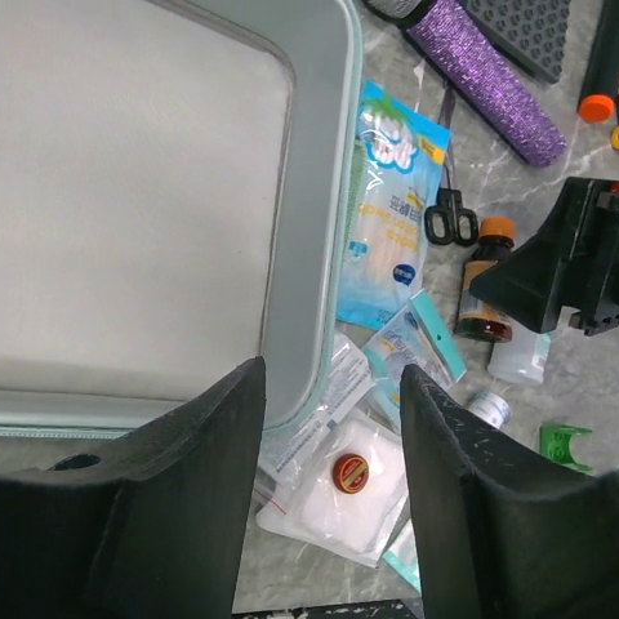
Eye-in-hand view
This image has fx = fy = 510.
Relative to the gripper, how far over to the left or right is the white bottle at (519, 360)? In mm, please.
right 141 millimetres
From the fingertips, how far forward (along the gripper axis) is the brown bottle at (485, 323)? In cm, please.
16.6 centimetres
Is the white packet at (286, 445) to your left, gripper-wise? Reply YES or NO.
YES
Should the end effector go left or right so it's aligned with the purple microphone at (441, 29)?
right
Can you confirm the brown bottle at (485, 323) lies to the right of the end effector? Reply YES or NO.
YES
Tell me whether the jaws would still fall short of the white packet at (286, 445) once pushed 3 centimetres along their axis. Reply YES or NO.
YES
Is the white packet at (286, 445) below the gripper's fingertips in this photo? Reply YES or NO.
YES
